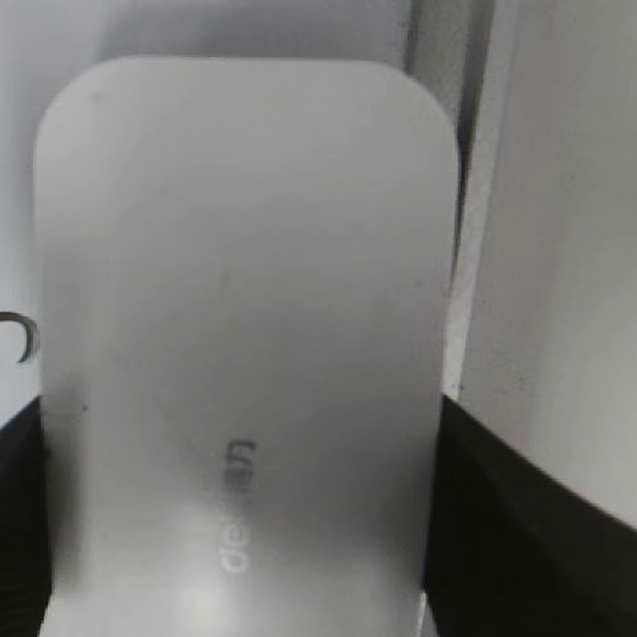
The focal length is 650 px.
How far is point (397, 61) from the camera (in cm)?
12.1
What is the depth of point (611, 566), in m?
0.065
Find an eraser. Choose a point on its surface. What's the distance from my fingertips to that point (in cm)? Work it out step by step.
Where the fingertips would meet: at (235, 430), depth ≈ 12.1 cm
Eraser: at (239, 331), depth ≈ 9.6 cm
Forward = object depth - fingertip depth = 9.6 - 12.1 = -2.5 cm
Right of the fingertips ≈ 0.1 cm
Down from the fingertips ≈ -2.0 cm
Straight-line distance = sqrt(forward^2 + right^2 + down^2) = sqrt((-2.5)^2 + 0.1^2 + (-2.0)^2) = 3.2 cm
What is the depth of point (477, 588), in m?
0.084
